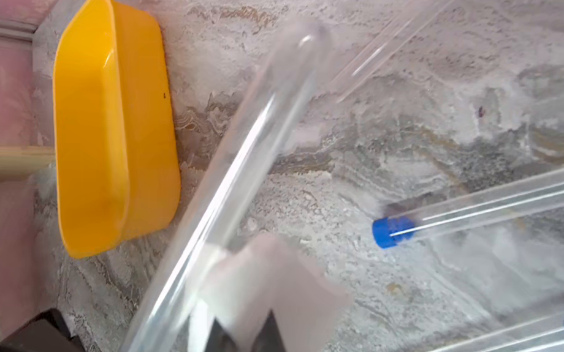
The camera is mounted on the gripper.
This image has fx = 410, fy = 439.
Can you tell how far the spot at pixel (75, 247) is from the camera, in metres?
0.433 m
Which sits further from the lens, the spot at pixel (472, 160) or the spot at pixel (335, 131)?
the spot at pixel (335, 131)
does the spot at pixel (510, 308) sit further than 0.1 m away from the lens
yes
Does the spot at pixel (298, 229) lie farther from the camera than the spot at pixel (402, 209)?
yes
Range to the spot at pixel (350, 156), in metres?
0.280 m
